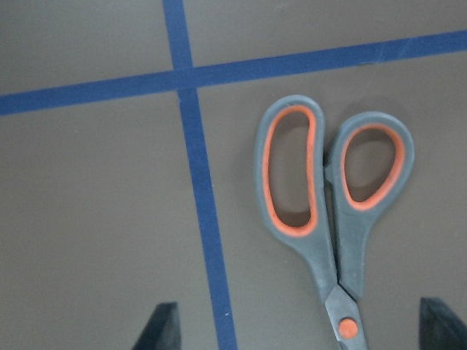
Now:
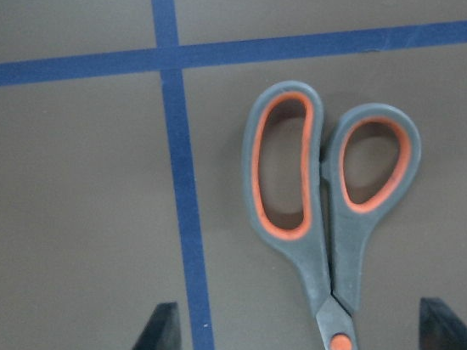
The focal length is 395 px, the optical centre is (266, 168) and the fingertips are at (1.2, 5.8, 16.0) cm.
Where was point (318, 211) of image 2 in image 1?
[324, 210]
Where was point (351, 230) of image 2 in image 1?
[353, 226]
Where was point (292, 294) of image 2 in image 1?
[302, 284]
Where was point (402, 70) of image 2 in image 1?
[395, 81]
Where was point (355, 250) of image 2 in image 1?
[357, 243]
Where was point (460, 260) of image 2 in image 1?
[455, 249]
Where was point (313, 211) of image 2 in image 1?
[319, 211]
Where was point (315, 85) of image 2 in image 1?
[316, 98]
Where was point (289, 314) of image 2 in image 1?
[301, 302]
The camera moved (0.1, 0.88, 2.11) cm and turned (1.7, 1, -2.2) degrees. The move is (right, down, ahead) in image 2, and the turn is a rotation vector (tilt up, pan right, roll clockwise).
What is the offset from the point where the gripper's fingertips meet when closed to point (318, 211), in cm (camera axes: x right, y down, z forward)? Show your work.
Match in image 1: (324, 210)
Lens distortion: small, but the point shifts too little to triangulate reliably
Depth by eye: about 17.7 cm
Right of the camera = (x - centre x) * depth / focal length = (318 - 266) * 17.7 / 395 = 2.3 cm
Down from the camera = (y - centre y) * depth / focal length = (211 - 168) * 17.7 / 395 = 1.9 cm
From the fingertips = (right, down, depth) - fingertips = (2.3, 1.9, 17.7) - (1.2, 5.8, 16.0) = (1.1, -3.9, 1.7) cm
Would closing now pinch that exact spot? no
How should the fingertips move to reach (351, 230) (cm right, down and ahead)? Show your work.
Match in image 1: (353, 226)
Lens distortion: small
With the camera's turn undone = (353, 226) rotated by (-1.7, -1, 2.2) degrees = (344, 241)
Disparity in y = 241 - 230 = 11 px
Pixels from centre = 241 - 168 = 73 px
Depth = (focal length * move down - pixels from centre * move ahead) / disparity = (395 * 0.88 - 73 * 2.11) / 11 = (347.6 - 154.03) / 11 = 193.57 / 11 = 17.6 cm
Right of the camera = (x - centre x) * depth / focal length = (351 - 266) * 17.6 / 395 = 3.8 cm
Down from the camera = (y - centre y) * depth / focal length = (230 - 168) * 17.6 / 395 = 2.8 cm
From the fingertips = (right, down, depth) - fingertips = (3.8, 2.8, 17.6) - (1.2, 5.8, 16.0) = (2.6, -3.0, 1.6) cm
Would closing now pinch that exact spot? no
